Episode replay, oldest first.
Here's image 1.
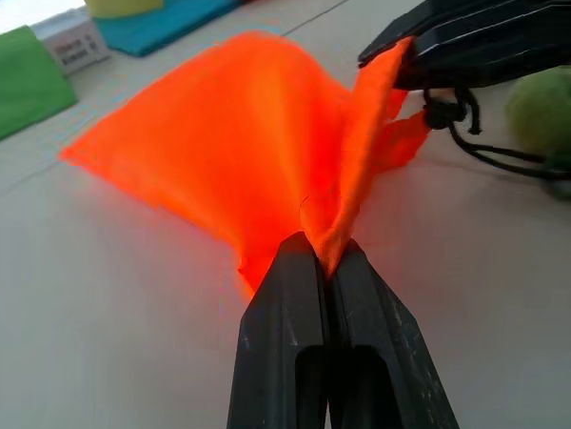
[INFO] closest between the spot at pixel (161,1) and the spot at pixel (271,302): spot at pixel (271,302)
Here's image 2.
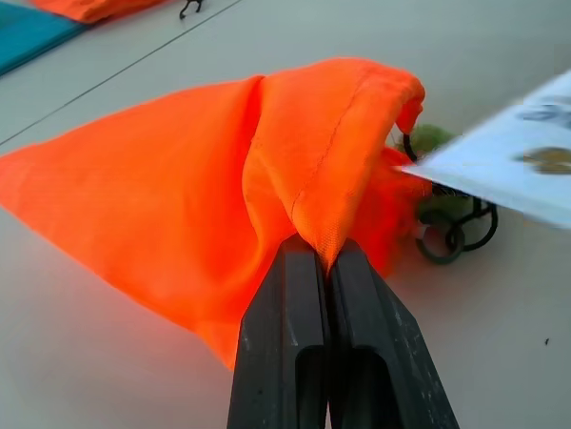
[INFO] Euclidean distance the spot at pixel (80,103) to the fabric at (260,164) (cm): 24.6
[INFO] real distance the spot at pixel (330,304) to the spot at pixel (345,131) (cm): 5.1
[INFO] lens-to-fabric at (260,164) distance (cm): 10.9
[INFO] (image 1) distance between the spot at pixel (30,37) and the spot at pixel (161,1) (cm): 17.5
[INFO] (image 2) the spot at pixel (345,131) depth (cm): 10.4
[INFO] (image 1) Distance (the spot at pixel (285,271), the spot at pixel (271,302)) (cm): 0.8
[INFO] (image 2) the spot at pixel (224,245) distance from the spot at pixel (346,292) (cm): 5.8
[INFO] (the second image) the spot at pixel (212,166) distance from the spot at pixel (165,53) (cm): 24.8
